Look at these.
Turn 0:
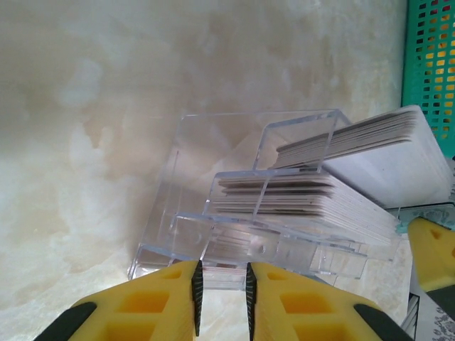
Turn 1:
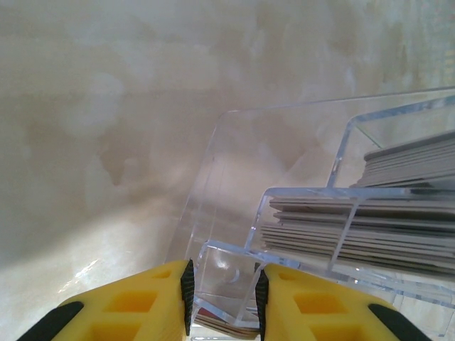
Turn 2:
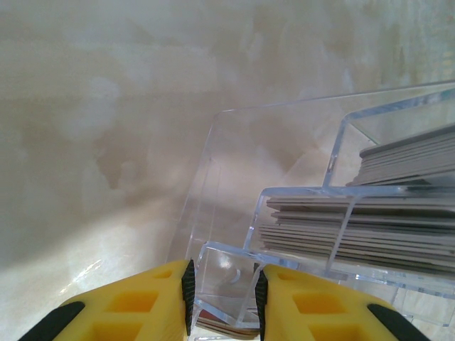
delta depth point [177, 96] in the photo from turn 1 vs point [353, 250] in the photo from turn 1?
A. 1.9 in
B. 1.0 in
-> A
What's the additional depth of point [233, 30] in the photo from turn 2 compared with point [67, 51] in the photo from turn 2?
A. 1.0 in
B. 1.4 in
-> B
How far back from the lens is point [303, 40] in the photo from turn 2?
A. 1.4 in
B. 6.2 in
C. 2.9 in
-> B
